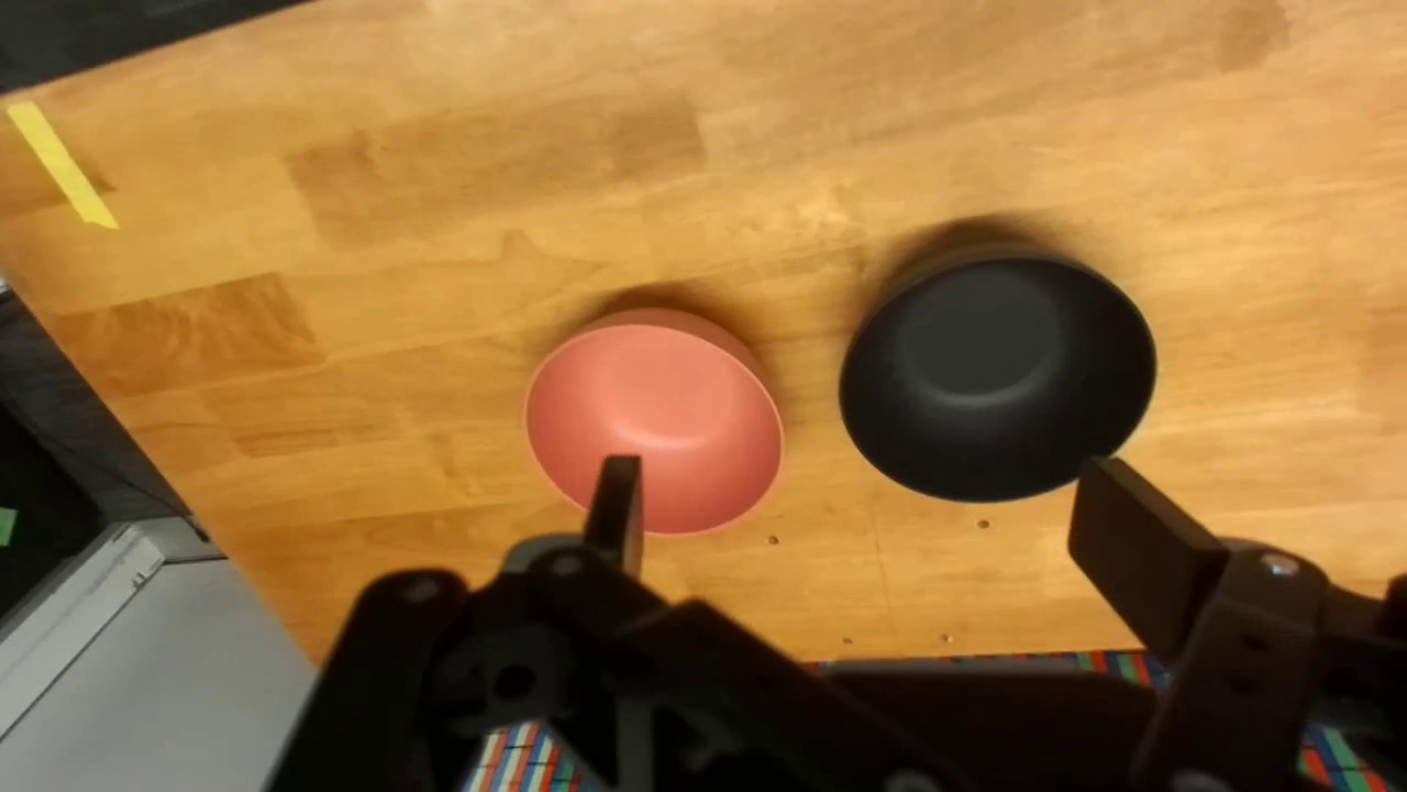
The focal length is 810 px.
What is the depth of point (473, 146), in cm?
49.3
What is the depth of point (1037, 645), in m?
0.672
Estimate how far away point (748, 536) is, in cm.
65.0
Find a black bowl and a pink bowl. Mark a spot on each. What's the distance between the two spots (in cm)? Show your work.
Black bowl: pixel (995, 374), depth ≈ 52.3 cm
Pink bowl: pixel (661, 402), depth ≈ 57.6 cm
Difference across the image ≈ 22.1 cm
Depth difference = 57.6 − 52.3 = 5.3 cm
Distance = √(difference across the image² + depth difference²) = √(22.1² + 5.3²) = 22.7 cm
